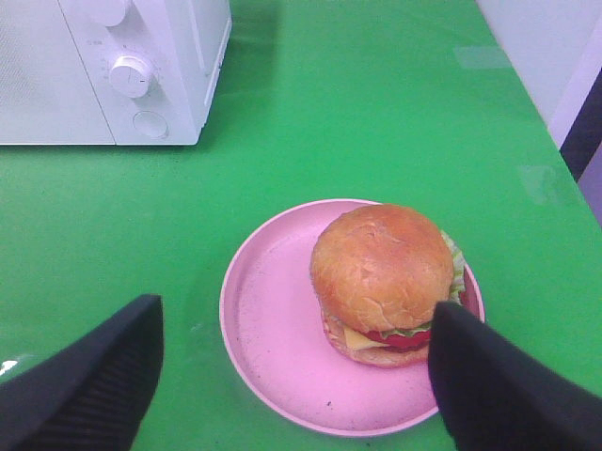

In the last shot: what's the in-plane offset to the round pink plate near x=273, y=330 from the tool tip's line left 0.018 metres, down 0.158 metres
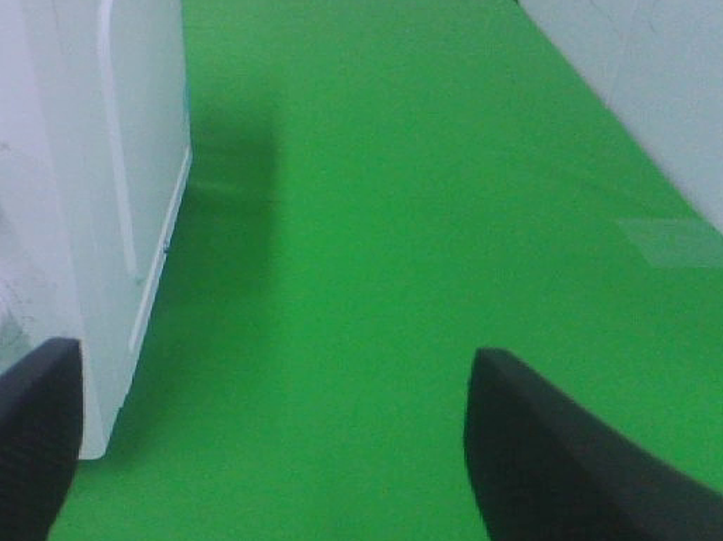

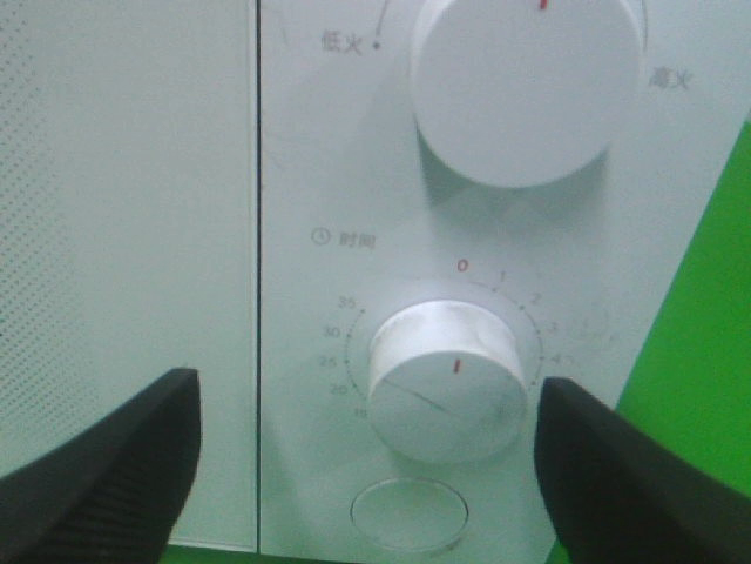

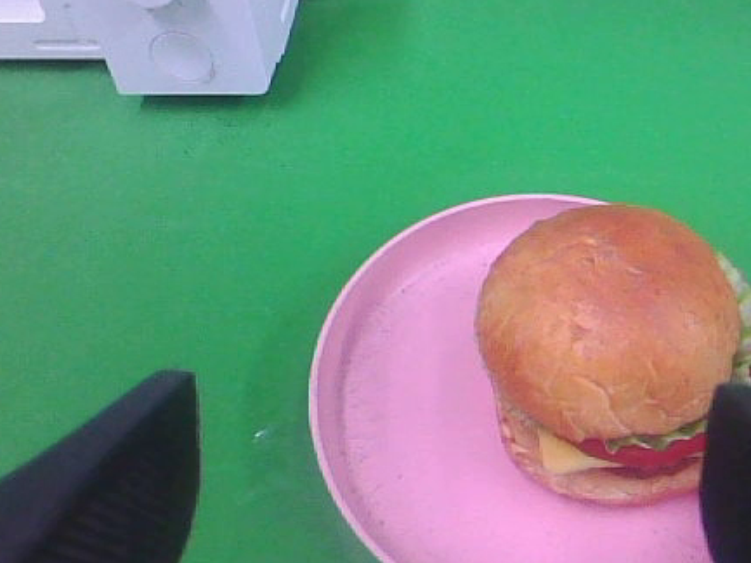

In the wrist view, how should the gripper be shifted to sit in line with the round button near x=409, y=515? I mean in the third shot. right 0.011 metres, down 0.063 metres
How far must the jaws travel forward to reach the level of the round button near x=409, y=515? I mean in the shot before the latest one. ~0.037 metres
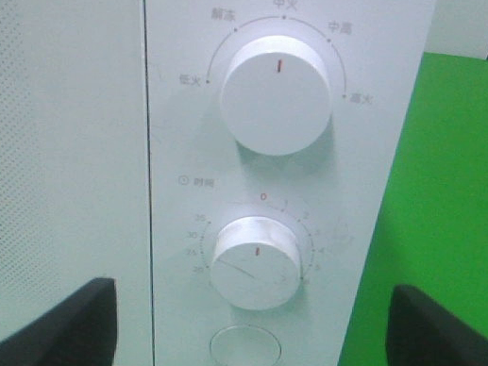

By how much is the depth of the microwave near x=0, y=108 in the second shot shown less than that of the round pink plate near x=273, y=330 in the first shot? 0.146 metres
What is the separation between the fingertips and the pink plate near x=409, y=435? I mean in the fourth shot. ~0.273 metres
